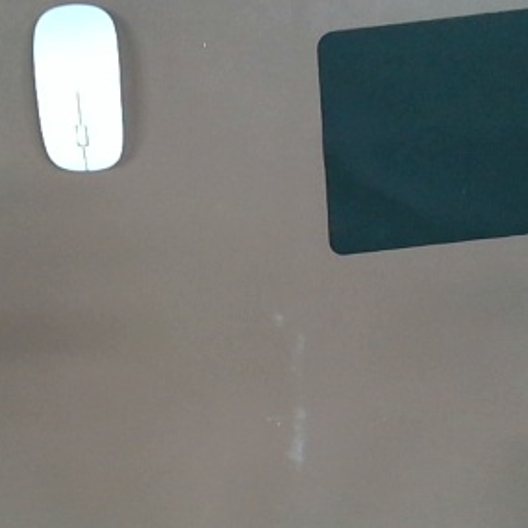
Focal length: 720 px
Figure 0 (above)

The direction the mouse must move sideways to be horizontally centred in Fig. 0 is right.
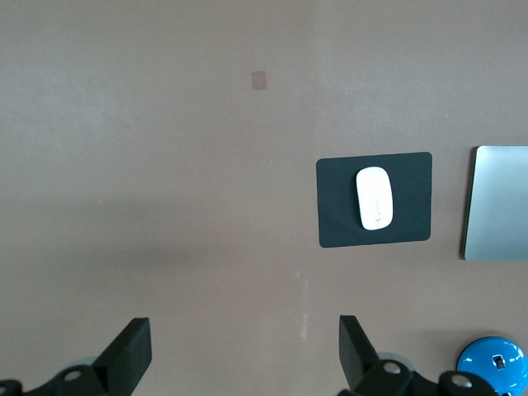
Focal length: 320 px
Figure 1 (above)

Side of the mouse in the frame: right.
